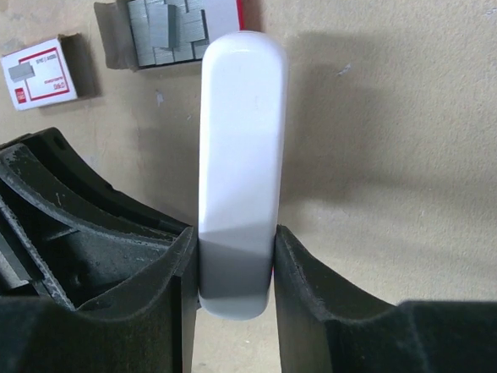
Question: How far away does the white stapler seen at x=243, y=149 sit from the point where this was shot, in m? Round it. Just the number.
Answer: 0.12

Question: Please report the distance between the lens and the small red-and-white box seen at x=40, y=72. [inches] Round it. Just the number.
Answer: 9

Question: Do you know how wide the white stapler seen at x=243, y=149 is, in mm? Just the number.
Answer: 28

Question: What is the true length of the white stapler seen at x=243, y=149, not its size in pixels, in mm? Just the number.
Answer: 101

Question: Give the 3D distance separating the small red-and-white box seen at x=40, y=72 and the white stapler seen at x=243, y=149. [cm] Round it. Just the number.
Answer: 18

